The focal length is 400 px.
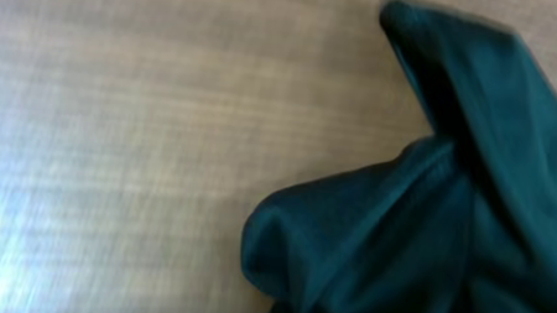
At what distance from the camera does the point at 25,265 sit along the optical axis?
93mm

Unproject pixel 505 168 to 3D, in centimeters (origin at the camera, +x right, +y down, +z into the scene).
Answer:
(8.1, 0.4, 13.9)

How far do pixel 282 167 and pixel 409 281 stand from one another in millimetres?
54

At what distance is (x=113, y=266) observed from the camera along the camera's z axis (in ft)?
0.317

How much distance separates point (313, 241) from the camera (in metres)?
0.109

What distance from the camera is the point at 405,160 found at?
12.8 cm

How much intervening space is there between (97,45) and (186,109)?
0.029 metres

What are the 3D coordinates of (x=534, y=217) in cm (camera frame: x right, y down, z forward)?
(9.1, 2.2, 13.7)

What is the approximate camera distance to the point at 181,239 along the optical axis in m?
0.102

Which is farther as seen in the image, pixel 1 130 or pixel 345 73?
pixel 345 73

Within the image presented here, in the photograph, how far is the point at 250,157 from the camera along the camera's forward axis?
114mm

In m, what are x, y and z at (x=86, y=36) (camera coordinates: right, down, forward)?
(-0.052, -0.032, 0.112)

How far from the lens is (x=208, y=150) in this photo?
11.1 centimetres

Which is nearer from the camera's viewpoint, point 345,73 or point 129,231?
point 129,231

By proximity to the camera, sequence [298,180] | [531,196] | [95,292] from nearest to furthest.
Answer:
[95,292] < [298,180] < [531,196]

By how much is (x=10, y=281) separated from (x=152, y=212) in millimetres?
34

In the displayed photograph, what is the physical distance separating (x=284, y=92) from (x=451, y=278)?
0.082m

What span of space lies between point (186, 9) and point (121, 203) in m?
0.060

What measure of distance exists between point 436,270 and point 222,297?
0.233ft

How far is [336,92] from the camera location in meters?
0.127

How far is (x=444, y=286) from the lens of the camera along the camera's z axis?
5.00 inches

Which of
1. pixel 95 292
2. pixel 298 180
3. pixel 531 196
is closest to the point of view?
pixel 95 292

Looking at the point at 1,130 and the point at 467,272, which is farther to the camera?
the point at 467,272
